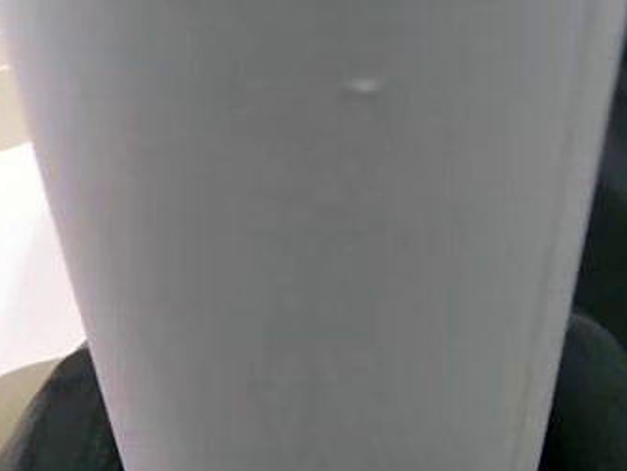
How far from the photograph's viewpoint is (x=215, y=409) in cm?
5.2

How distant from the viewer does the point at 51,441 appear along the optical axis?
6.2 cm

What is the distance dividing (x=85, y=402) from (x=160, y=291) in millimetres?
20

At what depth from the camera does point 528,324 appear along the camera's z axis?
55 mm

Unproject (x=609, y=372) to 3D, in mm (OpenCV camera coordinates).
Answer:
(26, 12, 68)

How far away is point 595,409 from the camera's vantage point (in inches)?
2.54

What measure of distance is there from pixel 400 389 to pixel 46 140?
30 mm

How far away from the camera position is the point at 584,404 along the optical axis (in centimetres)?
6.5

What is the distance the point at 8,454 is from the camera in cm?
6.2

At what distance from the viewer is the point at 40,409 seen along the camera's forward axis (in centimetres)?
6.6

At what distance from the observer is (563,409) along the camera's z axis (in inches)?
2.58

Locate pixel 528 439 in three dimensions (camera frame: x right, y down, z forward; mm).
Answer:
(16, 16, 59)

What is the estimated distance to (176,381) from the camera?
0.052 m

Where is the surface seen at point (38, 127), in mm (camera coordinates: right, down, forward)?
(-19, -8, 52)
